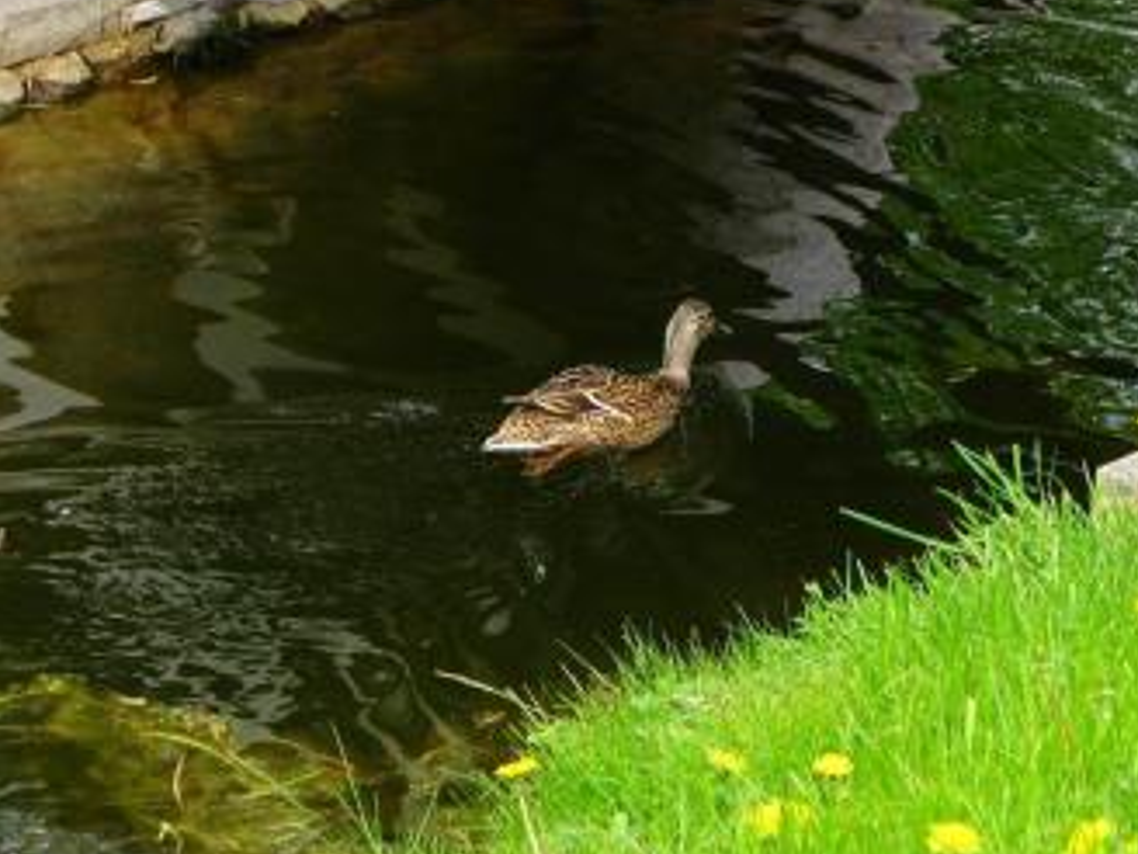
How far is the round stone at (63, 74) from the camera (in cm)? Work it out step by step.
Opposite edges: (25, 86), (91, 68)
Real size: about 21.3 cm
Size in pixels = sqrt((91 - 25)^2 + (86 - 68)^2) = 68 px
Focal length: about 3390 px
Distance = focal length * real size / size in pixels = 3390 * 21.3 / 68 = 1061.9 cm
